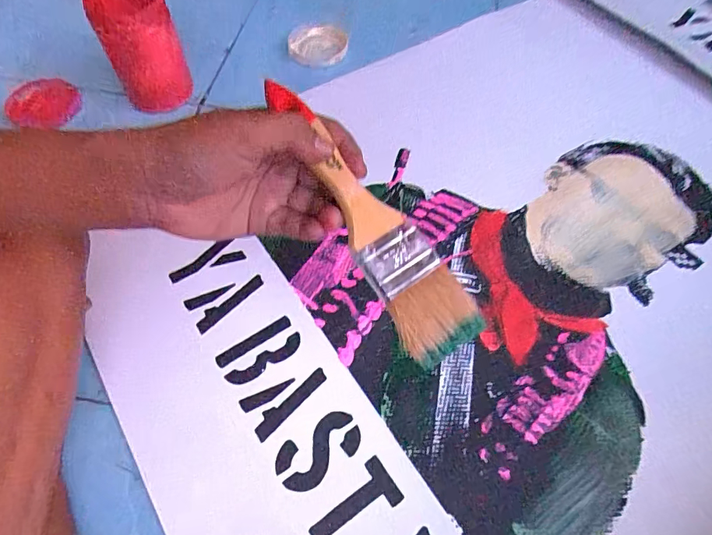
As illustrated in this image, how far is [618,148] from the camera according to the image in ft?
1.849

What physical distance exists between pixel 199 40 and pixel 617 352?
88.4 cm

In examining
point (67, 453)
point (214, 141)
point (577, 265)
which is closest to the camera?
point (214, 141)

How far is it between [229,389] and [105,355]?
12.6cm

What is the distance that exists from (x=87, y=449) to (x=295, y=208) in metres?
0.304

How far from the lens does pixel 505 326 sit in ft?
1.475

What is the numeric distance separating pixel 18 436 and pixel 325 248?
0.302 metres

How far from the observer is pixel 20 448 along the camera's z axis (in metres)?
0.301

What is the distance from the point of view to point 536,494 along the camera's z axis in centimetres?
37.3

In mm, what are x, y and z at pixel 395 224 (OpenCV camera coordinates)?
(21, -23, 234)

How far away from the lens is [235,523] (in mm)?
365

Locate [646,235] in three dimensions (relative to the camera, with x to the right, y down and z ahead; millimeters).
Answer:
(332, -36, 503)

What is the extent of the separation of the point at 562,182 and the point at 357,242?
0.402 m

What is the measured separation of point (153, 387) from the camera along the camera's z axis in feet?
1.365

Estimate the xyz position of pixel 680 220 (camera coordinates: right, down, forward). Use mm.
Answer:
(376, -55, 511)

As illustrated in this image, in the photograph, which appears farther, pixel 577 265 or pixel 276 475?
pixel 577 265

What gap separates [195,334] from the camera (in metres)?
0.443

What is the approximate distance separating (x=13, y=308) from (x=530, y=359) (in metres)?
0.426

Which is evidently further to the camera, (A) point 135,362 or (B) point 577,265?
(B) point 577,265

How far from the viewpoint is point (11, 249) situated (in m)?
0.270

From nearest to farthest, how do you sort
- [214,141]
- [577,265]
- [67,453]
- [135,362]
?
[214,141] → [67,453] → [135,362] → [577,265]

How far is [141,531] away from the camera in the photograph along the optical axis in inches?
14.09
